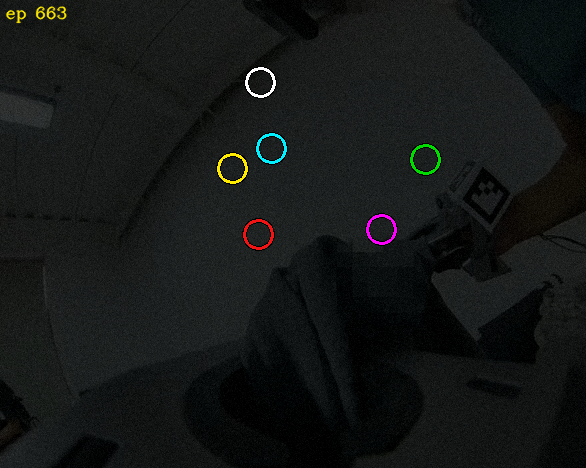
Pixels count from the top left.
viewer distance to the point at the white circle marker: 1013 mm.
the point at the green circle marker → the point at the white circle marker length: 1109 mm.
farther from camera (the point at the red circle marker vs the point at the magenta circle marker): The point at the red circle marker.
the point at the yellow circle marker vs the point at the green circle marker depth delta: 411 mm.
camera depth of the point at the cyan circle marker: 1001 mm.
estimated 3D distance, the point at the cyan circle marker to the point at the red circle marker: 510 mm.
